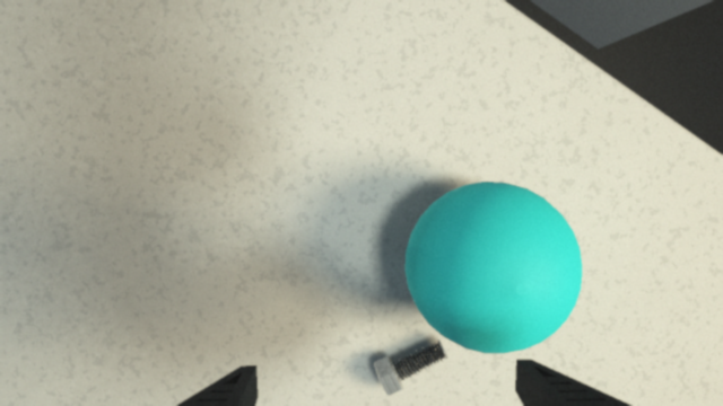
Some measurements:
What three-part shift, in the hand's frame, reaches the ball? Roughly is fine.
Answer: Shift 4 centimetres to the right, 3 centimetres up and 2 centimetres forward.
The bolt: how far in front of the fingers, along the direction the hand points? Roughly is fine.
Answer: Looks like 8 centimetres.
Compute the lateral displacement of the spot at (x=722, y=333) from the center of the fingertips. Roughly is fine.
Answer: Around 17 centimetres to the right.
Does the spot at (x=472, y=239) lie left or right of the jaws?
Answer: right
